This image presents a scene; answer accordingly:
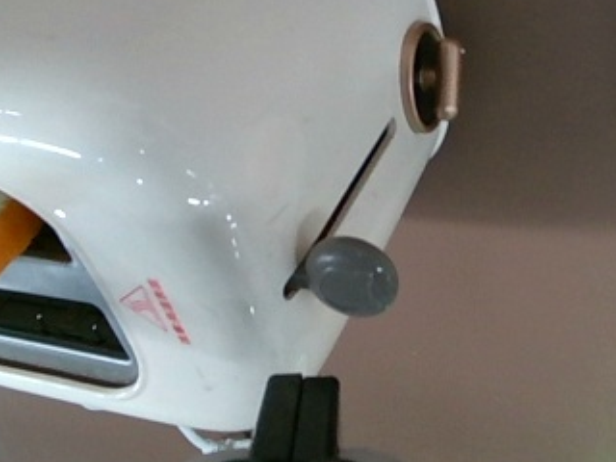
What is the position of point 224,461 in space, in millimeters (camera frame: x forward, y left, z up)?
(124, 13, -36)

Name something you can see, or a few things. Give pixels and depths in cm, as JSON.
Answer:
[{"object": "grey button", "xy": [355, 276], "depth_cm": 18.4}, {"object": "round brownish knob", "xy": [428, 74], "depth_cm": 25.5}]

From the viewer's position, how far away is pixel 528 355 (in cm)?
40.2

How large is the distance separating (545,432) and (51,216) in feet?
1.135

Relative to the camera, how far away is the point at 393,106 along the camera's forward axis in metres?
0.240

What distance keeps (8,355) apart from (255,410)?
0.348 feet

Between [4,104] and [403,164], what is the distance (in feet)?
0.420

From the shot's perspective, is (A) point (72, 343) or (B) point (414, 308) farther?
(B) point (414, 308)

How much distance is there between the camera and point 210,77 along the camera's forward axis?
0.184 meters

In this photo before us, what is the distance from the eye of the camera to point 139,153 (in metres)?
0.172

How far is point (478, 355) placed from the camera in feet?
1.377

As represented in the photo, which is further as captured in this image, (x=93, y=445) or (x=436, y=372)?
(x=93, y=445)

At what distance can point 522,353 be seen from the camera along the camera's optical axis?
0.404m

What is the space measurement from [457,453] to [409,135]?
0.306 meters

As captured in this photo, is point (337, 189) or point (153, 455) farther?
point (153, 455)

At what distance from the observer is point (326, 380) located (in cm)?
15.3

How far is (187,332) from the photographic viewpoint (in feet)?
0.652

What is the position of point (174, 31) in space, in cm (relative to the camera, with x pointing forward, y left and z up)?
(19.0, 3.5, 5.2)
